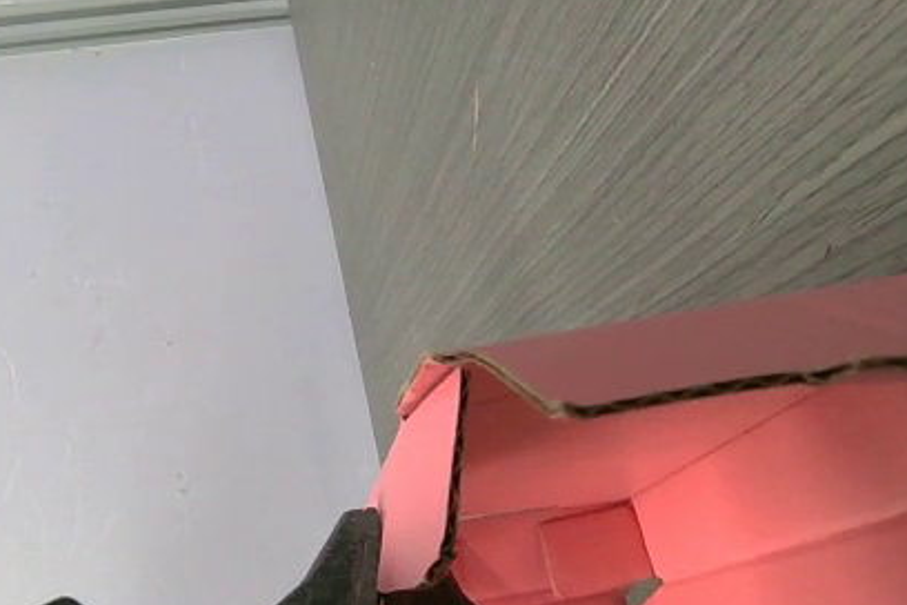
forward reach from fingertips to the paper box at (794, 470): 17 millimetres.
